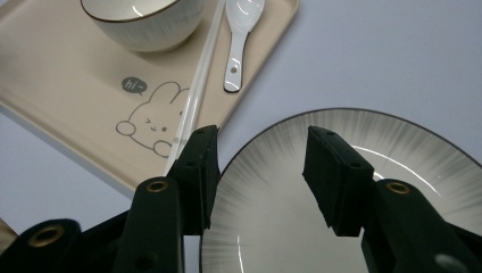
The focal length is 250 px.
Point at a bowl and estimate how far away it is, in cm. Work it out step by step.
Pixel: (141, 22)
Opposite edges: (97, 26), (197, 26)
Size in pixels = 197 - 97 = 100 px
Real size ≈ 8.8 cm
Distance from the camera = focal length * real size / size in pixels = 250 * 8.8 / 100 = 22.0 cm
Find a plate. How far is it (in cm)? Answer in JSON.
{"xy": [409, 171], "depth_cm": 17.1}
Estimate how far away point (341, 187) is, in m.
0.077
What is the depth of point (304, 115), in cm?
17.8
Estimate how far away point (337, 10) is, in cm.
26.5
